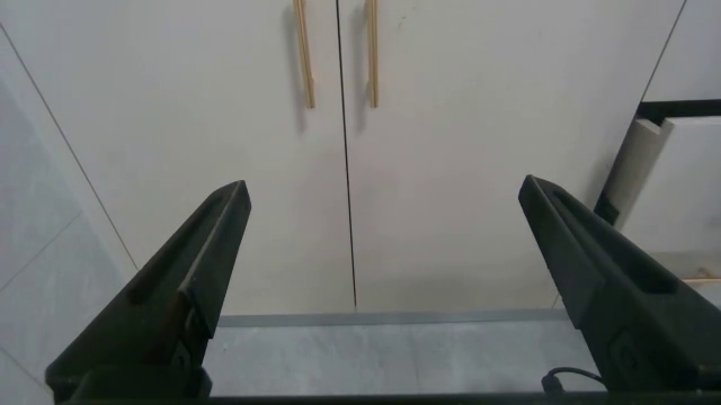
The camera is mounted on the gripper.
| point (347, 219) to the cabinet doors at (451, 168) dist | 7.2 inches |
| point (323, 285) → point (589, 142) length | 19.5 inches |
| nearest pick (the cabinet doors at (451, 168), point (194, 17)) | point (194, 17) |
